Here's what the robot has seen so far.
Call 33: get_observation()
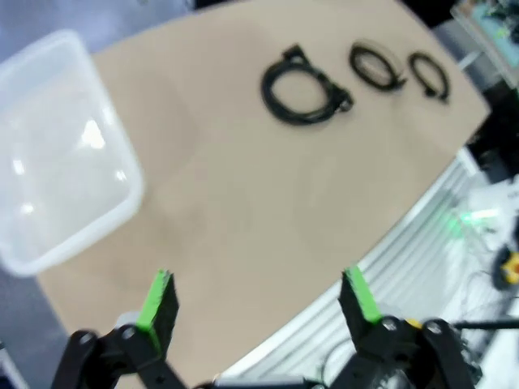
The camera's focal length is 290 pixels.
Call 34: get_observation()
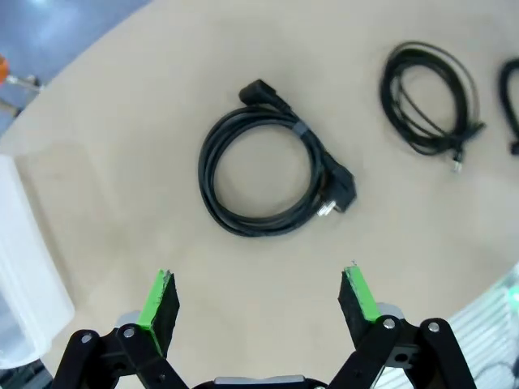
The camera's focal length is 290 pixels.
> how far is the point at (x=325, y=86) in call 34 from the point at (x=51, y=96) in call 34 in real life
40.0 centimetres.
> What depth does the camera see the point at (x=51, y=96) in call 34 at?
35.5 centimetres.
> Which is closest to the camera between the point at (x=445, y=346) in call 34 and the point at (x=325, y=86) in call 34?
The point at (x=445, y=346) in call 34.
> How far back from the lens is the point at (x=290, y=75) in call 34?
32.9 centimetres.
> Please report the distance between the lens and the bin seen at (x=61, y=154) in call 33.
39.8 centimetres.
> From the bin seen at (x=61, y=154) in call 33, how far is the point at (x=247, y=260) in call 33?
34.4 centimetres.
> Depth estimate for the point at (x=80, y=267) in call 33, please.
37.1 centimetres.
